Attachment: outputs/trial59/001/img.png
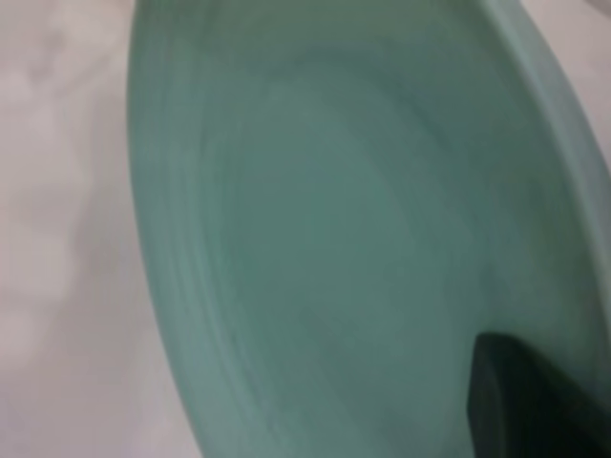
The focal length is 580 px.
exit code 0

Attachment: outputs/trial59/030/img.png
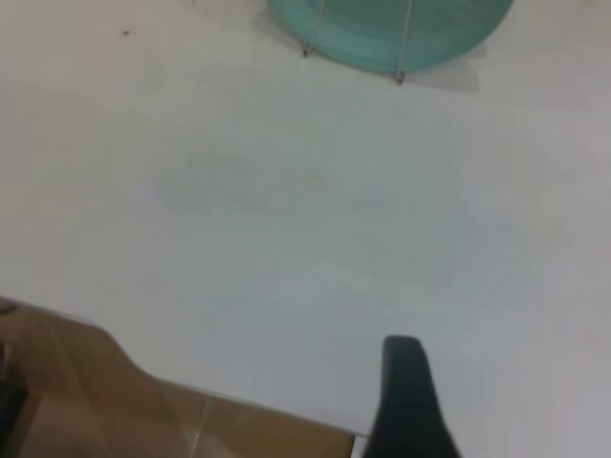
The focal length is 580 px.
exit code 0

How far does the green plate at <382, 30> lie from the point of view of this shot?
approx. 0.496 m
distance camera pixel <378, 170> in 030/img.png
approx. 0.468 m
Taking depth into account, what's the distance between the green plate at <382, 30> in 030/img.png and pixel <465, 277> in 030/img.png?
approx. 0.221 m
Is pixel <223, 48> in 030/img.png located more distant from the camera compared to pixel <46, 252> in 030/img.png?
yes
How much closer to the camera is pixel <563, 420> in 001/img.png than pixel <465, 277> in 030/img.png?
0.343 m
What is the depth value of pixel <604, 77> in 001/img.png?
approx. 0.451 m
